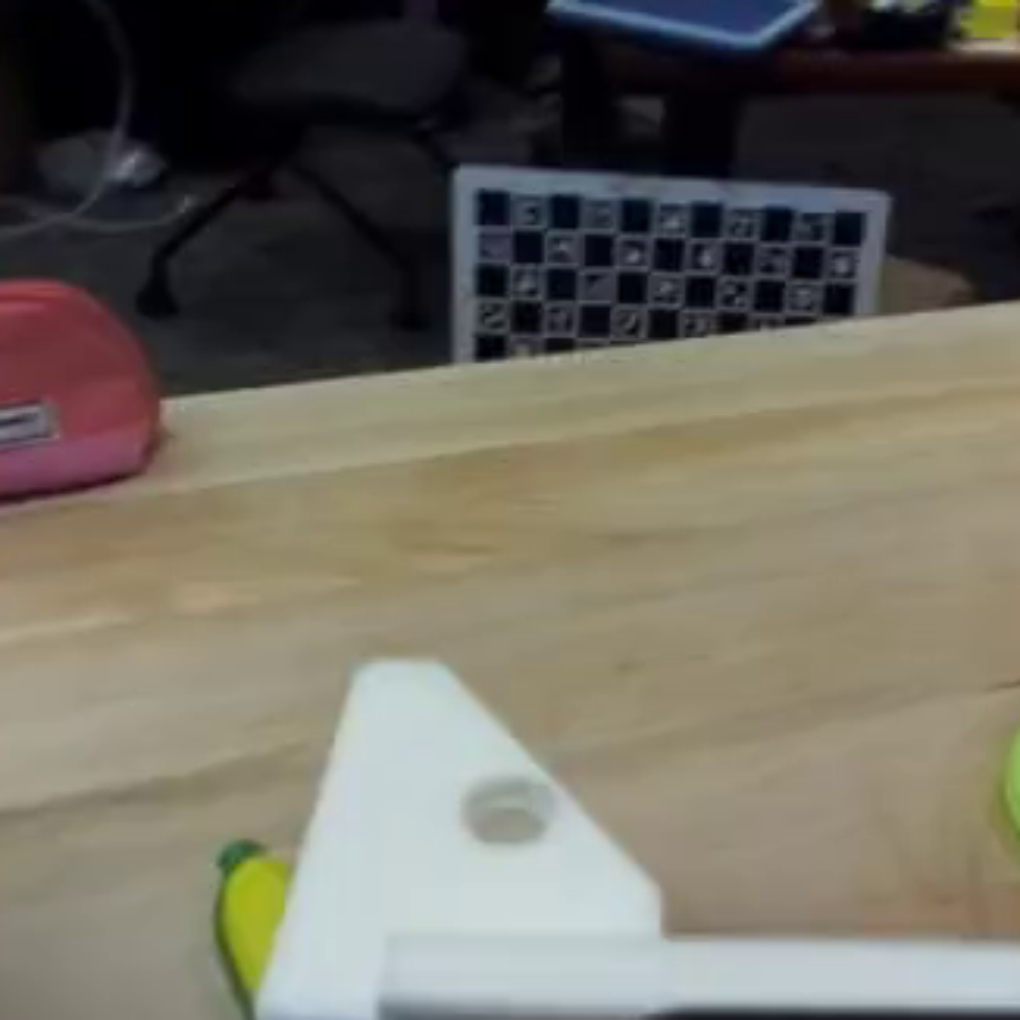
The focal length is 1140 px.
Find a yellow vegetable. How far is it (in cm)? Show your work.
Location: (255, 871)
Edges: (245, 1012), (256, 846)
Apparent size = sqrt((256 - 245)^2 + (1012 - 846)^2) = 166 px
Real size ≈ 5.4 cm
Distance from the camera = focal length * real size / apparent size = 1140 * 5.4 / 166 = 37.1 cm
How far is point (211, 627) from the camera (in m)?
0.51
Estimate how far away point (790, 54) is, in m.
1.47
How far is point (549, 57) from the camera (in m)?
3.45
